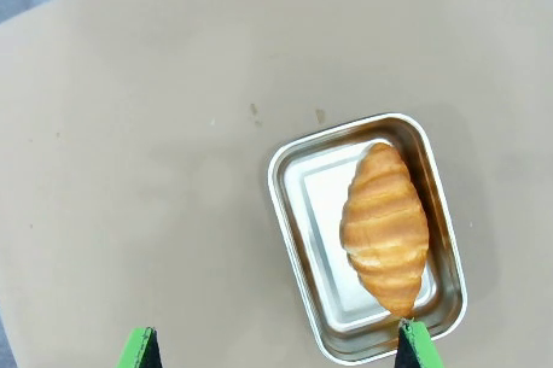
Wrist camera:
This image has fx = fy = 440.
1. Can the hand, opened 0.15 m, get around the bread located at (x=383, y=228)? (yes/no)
Yes.
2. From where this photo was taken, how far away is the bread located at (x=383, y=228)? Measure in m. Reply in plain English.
It's roughly 0.331 m from the lens.
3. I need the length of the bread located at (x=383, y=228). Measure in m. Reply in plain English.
Around 0.136 m, longest side.
